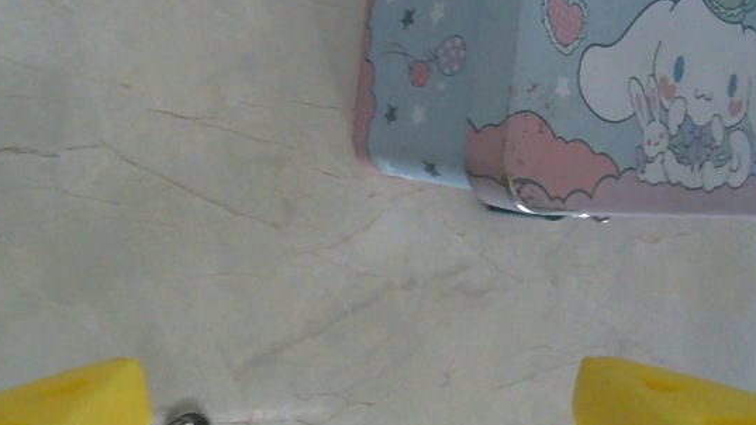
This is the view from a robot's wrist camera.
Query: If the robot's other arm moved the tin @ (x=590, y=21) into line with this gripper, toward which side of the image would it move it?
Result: Left.
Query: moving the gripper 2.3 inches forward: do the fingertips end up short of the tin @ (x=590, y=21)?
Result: Yes.
